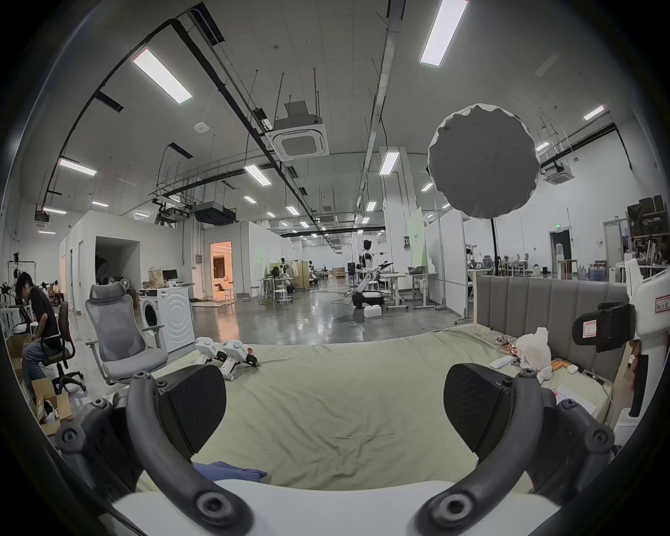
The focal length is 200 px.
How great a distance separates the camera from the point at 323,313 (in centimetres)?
435.8

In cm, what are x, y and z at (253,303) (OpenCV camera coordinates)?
(-270.5, 115.0, 608.0)

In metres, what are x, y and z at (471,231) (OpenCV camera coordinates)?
(7.107, -1.934, 8.698)

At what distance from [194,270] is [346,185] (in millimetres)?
7444

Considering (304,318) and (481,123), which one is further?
(304,318)

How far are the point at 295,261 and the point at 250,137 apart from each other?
4885mm

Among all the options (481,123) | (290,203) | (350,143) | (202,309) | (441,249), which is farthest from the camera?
(290,203)

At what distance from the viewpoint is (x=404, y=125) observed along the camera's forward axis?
15.575ft

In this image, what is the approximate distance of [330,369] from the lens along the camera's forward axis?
87.7 centimetres

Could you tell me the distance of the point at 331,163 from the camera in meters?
7.013

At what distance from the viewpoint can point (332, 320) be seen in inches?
148.23

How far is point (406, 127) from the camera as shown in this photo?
4.838 m

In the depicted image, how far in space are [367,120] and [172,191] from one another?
6.405m

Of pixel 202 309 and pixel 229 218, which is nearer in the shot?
pixel 202 309

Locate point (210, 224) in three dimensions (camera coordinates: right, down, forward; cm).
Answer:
(-535.1, -186.5, 727.1)

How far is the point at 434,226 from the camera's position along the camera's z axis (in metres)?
3.748

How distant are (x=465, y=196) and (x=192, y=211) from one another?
25.595ft

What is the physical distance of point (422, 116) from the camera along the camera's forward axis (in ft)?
13.923

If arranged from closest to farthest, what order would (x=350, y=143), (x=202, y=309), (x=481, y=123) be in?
(x=481, y=123) < (x=202, y=309) < (x=350, y=143)

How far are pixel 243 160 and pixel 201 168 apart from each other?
6.260ft

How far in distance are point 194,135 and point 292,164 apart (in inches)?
152.18

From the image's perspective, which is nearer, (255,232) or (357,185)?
(255,232)

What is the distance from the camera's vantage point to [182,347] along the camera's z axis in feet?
6.659
